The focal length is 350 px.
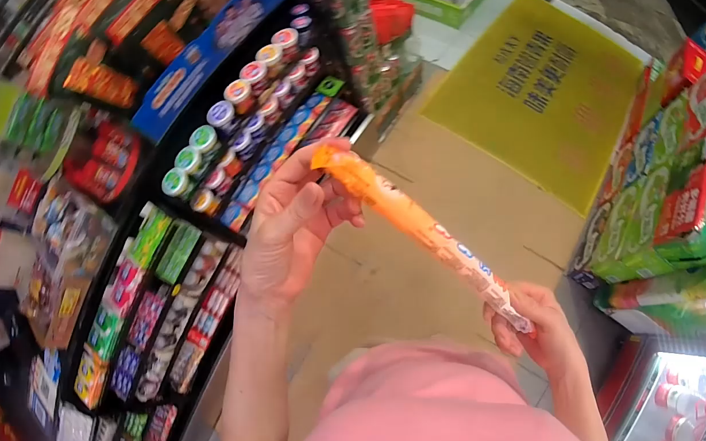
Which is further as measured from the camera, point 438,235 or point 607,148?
point 607,148

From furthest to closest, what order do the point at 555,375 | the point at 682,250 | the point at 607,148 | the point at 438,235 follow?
the point at 607,148
the point at 682,250
the point at 555,375
the point at 438,235

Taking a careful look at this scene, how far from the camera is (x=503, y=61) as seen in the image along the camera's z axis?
1488 millimetres

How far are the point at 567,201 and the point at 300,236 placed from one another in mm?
1308

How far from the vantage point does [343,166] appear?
253mm

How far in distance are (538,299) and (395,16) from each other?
3.398ft

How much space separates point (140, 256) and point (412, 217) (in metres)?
0.713

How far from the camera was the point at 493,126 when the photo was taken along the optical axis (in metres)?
1.373

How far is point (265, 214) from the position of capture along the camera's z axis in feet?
0.893

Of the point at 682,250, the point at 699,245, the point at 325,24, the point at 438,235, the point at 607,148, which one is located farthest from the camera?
the point at 607,148

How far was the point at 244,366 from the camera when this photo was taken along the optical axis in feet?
0.952

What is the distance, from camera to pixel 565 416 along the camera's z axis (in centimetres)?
29.8

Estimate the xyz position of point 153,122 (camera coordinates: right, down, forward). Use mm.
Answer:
(-402, -208, 609)

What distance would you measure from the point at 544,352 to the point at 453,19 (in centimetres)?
168.6

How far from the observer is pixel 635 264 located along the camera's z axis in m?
0.742

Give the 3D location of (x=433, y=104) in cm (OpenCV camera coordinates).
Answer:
(33.2, -51.3, 144.9)

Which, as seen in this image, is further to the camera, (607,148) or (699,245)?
(607,148)

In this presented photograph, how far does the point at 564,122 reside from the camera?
52.83 inches

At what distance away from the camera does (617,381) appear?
961mm

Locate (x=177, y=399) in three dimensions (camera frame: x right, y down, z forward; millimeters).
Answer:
(-637, 590, 1006)

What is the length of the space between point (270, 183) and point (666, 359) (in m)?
1.305

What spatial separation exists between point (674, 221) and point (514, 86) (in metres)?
1.050

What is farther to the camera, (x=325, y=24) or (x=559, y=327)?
(x=325, y=24)
